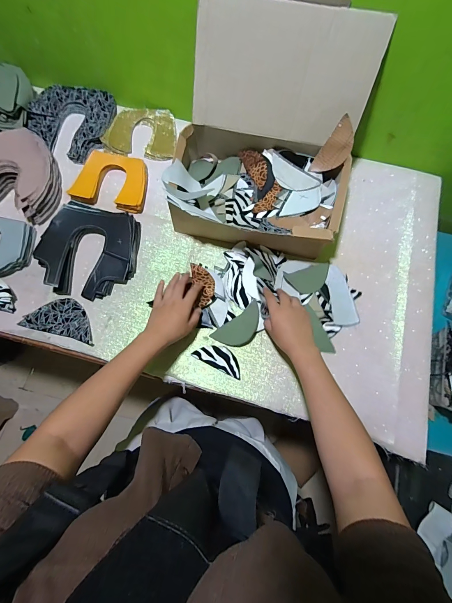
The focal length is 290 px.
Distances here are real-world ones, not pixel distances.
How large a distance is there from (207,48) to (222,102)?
82 millimetres

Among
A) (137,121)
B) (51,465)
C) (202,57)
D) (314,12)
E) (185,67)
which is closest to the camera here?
(51,465)

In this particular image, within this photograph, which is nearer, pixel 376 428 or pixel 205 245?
pixel 376 428

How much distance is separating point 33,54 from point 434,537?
1.33 meters

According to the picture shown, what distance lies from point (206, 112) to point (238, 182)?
141mm

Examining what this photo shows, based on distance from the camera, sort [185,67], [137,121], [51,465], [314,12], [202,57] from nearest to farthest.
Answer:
[51,465] → [314,12] → [202,57] → [185,67] → [137,121]

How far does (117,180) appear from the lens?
0.66 m

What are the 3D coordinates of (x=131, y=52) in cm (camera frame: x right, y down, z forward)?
(-20.1, -52.7, 61.3)

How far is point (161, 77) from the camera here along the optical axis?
64.1 cm

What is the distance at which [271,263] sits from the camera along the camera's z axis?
1.951 feet

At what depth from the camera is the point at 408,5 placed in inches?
17.09

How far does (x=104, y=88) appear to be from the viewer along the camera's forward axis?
696 millimetres

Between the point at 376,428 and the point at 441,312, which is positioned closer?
the point at 376,428

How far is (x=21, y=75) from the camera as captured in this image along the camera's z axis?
0.66 m

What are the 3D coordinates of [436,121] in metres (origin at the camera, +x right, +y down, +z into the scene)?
(0.414, -0.355, 0.569)

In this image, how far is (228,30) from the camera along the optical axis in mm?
487

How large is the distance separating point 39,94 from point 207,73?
43.0 cm

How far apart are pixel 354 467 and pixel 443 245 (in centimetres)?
71.3

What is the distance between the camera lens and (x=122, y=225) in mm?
588

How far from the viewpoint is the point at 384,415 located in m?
0.53

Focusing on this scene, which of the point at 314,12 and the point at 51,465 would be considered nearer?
the point at 51,465

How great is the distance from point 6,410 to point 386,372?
1266mm

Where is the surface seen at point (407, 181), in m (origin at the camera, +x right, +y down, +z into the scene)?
(0.414, -0.273, 0.658)
